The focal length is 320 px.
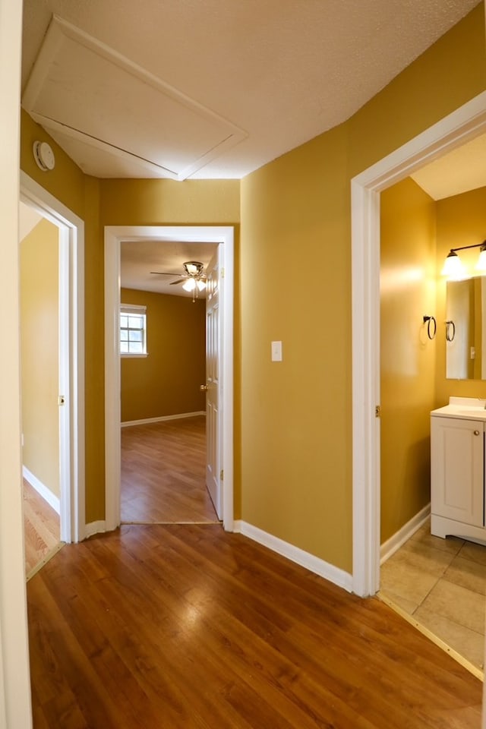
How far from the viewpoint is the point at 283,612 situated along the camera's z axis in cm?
154

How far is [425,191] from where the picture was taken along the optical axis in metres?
2.40

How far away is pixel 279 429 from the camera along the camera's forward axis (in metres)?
2.03

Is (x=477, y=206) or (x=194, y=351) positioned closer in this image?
(x=477, y=206)

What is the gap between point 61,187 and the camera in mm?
1916

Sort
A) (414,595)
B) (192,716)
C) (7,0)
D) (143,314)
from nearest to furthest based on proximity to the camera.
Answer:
(7,0) < (192,716) < (414,595) < (143,314)

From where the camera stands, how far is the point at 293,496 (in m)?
1.95

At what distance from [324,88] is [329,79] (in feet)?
0.16

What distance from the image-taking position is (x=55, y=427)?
2572mm

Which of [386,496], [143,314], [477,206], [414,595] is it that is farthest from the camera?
[143,314]

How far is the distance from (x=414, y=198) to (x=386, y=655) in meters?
2.61

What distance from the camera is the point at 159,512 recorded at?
258 cm

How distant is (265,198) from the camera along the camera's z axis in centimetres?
208

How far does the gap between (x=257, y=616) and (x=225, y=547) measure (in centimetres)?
60

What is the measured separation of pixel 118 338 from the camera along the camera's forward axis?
7.57 feet

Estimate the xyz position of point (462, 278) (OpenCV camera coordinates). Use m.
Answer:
(1.68, -0.66, 2.48)

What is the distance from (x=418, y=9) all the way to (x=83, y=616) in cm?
280

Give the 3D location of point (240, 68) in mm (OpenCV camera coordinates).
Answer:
(-11, -1235, 1350)

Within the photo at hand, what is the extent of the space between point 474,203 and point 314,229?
151 centimetres

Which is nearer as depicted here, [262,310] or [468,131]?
[468,131]

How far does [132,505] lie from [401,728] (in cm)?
221

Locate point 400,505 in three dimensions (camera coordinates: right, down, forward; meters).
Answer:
(1.05, 0.94, 2.15)

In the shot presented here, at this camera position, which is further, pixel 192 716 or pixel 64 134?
pixel 64 134
